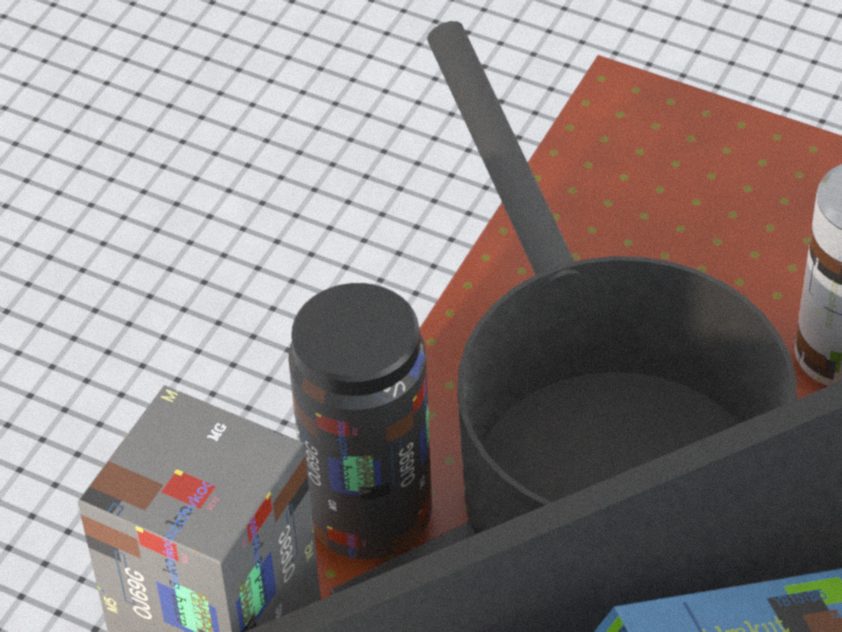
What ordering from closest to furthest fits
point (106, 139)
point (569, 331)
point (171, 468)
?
point (171, 468)
point (569, 331)
point (106, 139)

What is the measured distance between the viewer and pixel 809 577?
3.712ft

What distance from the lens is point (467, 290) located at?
1.387 metres

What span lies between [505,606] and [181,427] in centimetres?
17.2

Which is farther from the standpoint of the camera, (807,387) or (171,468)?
(807,387)

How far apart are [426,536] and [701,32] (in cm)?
139.4

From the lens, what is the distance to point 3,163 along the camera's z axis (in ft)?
8.146

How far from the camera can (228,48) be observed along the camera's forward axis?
8.468ft

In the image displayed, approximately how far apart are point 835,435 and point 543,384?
0.783 feet

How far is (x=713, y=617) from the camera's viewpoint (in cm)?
108.7

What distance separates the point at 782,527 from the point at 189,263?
1293mm

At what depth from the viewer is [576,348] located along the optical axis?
1321 millimetres

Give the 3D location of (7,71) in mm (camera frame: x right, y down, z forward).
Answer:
(-436, -258, 2568)

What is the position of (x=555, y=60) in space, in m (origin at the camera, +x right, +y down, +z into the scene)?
(0.141, -0.268, 2.557)

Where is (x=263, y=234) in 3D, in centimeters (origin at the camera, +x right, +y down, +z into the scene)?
(-15.6, -8.0, 241.1)

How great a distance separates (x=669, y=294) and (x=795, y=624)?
23.8 centimetres

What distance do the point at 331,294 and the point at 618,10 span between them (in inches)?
58.00

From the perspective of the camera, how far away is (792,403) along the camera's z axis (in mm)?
1116

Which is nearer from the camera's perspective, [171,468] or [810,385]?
[171,468]

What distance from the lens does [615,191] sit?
1.432 m

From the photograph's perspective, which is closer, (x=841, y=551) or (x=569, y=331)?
(x=841, y=551)

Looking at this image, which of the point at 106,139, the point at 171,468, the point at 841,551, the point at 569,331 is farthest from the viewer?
the point at 106,139

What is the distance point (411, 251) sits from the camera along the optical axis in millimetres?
2392
